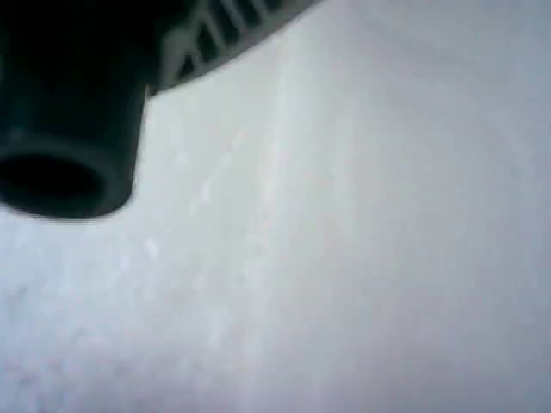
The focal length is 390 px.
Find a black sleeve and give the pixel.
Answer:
[60, 129]

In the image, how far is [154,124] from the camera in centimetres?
19.6

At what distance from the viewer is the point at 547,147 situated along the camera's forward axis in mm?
190

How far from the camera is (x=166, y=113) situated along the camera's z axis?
7.60 inches
